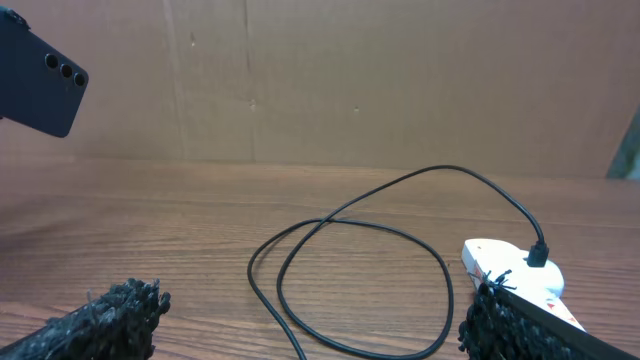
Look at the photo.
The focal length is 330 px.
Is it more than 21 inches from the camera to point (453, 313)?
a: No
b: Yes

a

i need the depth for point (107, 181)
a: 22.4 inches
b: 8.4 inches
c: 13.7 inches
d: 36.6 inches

a

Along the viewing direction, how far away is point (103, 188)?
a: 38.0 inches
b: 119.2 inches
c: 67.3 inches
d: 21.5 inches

d

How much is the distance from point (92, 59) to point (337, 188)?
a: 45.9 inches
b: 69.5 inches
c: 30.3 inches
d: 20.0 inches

d

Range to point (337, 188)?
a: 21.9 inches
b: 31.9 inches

a

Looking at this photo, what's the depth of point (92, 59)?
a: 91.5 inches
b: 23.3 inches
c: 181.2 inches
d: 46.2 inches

b

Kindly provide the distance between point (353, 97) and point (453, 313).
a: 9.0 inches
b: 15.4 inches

b

